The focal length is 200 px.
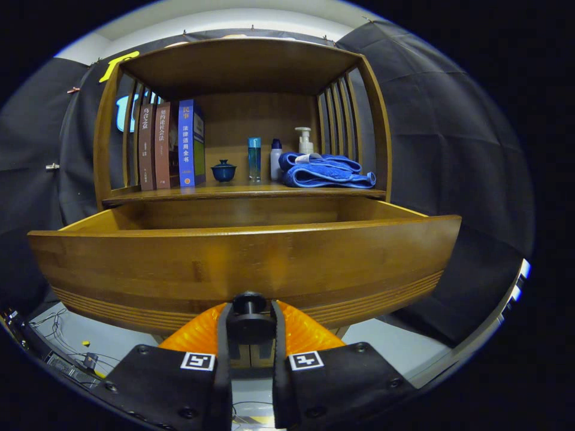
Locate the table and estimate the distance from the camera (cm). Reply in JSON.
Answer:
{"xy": [225, 193], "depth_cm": 28.1}

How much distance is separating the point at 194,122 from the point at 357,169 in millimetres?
422

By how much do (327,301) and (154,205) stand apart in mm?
352

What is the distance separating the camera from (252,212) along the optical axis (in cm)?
35.5

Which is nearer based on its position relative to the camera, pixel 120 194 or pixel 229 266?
pixel 229 266

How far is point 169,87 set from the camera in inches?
15.19

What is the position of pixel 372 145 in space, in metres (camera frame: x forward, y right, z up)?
(0.881, 0.447, 0.404)

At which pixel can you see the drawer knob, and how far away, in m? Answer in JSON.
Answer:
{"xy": [249, 304], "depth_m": 0.122}

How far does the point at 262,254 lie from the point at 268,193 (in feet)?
0.609

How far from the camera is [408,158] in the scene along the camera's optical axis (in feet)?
2.456

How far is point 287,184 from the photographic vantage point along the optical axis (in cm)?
37.0

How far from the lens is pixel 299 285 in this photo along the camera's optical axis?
140 millimetres

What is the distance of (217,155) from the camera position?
0.586m

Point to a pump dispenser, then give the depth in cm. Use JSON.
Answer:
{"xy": [305, 140], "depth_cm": 53.6}

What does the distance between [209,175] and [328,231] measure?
0.563 m

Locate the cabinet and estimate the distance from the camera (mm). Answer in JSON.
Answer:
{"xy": [103, 143], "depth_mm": 213}

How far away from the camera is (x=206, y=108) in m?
0.537

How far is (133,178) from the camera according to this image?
37.0 centimetres

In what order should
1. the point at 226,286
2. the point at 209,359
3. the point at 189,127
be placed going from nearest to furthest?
the point at 209,359
the point at 226,286
the point at 189,127

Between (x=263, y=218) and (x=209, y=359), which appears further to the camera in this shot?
(x=263, y=218)

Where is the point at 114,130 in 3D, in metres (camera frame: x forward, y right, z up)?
(0.660, -0.910, 0.569)
